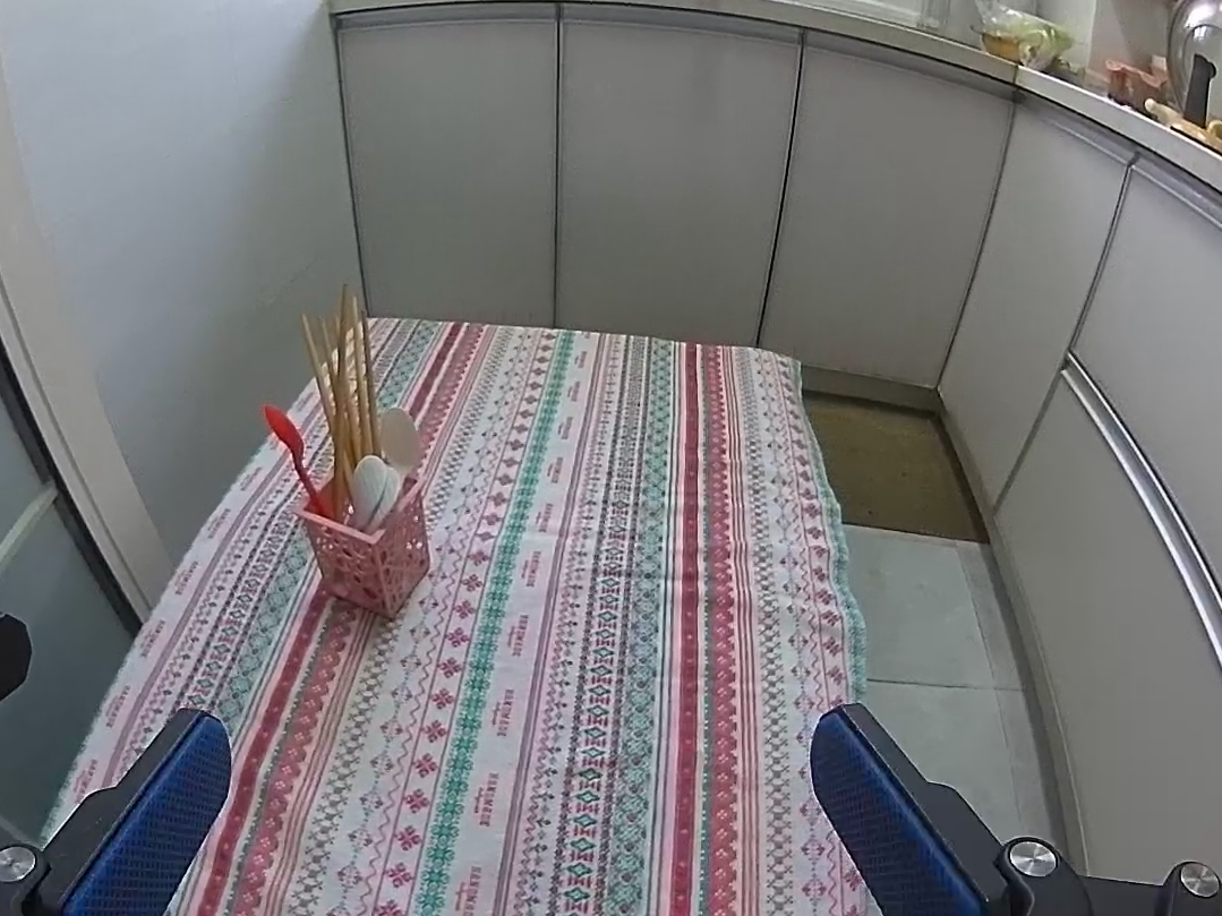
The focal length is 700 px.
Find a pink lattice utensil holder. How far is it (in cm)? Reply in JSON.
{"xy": [372, 573], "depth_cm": 53.4}
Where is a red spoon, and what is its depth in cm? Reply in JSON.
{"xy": [278, 419], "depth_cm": 50.2}
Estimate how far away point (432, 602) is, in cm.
58.5
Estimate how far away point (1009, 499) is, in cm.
94.1
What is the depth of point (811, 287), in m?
1.191
